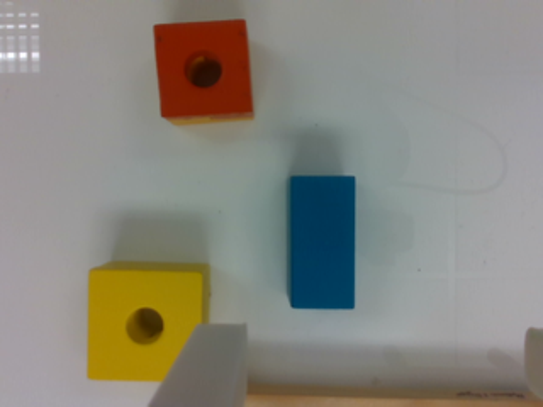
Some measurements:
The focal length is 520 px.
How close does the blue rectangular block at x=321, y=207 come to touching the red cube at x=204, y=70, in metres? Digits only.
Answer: 0.03
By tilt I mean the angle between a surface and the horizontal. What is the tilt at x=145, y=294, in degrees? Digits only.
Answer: 1
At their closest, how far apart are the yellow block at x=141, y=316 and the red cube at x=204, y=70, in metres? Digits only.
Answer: 0.06
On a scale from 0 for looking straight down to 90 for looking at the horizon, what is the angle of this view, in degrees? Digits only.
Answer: 3
